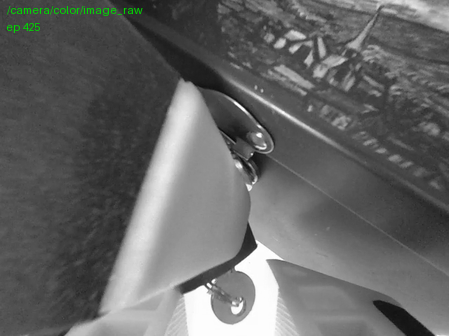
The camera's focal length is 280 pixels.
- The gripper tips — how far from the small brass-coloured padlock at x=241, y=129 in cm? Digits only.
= 5.2
